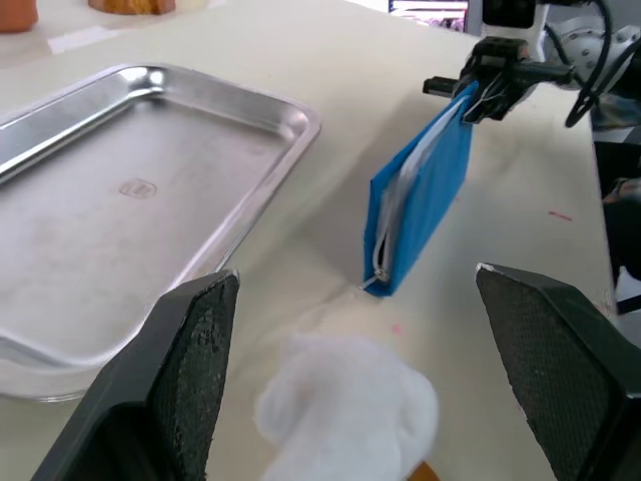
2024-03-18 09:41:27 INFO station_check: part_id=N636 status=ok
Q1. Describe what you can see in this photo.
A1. A shiny metal tray sits on a pale tabletop, and another robot gripper holds up a blue zippered pouch. A soft white item lies near the bottom, between the dark jaws of the camera's own gripper. Some other objects are partly visible along the top and right edges.

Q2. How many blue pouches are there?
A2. There is one blue pouch.

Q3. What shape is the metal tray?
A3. Rectangular with rounded corners

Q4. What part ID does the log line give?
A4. The part ID is N636.

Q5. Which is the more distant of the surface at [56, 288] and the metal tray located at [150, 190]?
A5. The metal tray located at [150, 190].

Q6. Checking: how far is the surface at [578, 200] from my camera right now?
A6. 36.6 cm.

